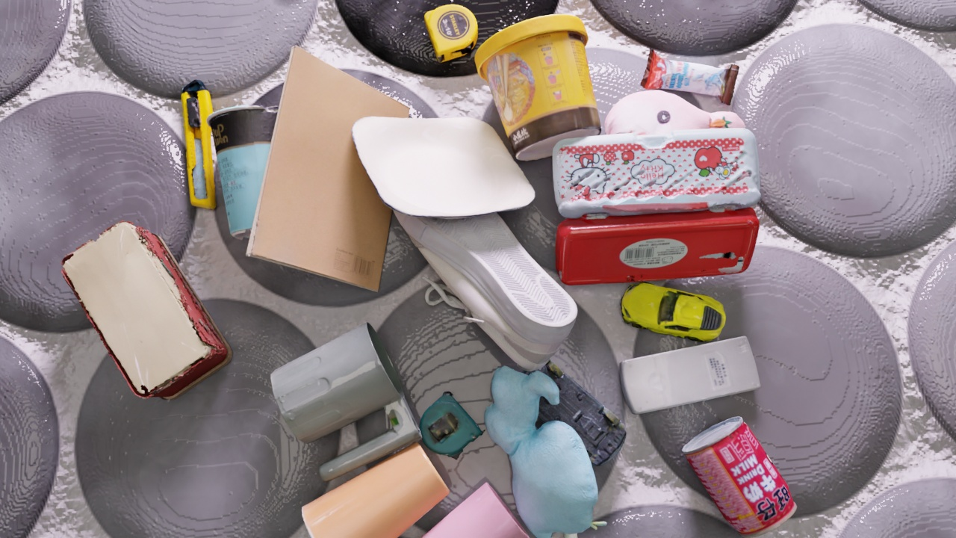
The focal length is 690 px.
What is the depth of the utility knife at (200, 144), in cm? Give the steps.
Edge pixels: (194, 80), (204, 208)
Actual size parallel to the image plane ≈ 14.0 cm
Apparent size = √((204 - 194)² + (208 - 80)²) = 128 px
Depth = focal length · actual size / apparent size = 690 · 14.0 / 128 = 75.5 cm
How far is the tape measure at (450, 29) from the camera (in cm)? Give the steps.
Edge pixels: (444, 5), (462, 57)
Actual size parallel to the image plane ≈ 6.2 cm
Apparent size = √((462 - 444)² + (57 - 5)²) = 55 px
Depth = focal length · actual size / apparent size = 690 · 6.2 / 55 = 77.8 cm
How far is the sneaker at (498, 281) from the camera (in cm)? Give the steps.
Edge pixels: (397, 211), (537, 369)
Actual size parallel to the image plane ≈ 21.3 cm
Apparent size = √((537 - 397)² + (369 - 211)²) = 211 px
Depth = focal length · actual size / apparent size = 690 · 21.3 / 211 = 69.7 cm
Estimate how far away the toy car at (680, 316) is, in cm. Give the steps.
Edge pixels: (621, 300), (725, 323)
Actual size parallel to the image plane ≈ 10.9 cm
Apparent size = √((725 - 621)² + (323 - 300)²) = 107 px
Depth = focal length · actual size / apparent size = 690 · 10.9 / 107 = 70.3 cm
